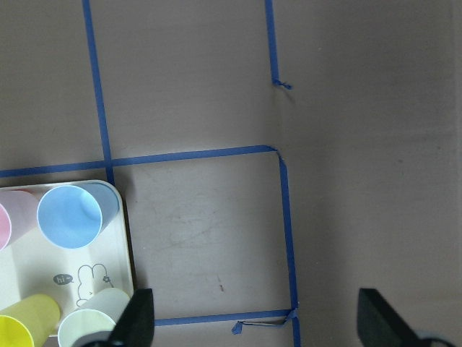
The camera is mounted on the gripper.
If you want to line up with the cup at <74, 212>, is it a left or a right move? left
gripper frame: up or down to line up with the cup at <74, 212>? down
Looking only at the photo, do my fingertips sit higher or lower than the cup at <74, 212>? lower
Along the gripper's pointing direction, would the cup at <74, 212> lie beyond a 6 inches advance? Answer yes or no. yes
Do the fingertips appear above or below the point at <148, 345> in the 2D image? above
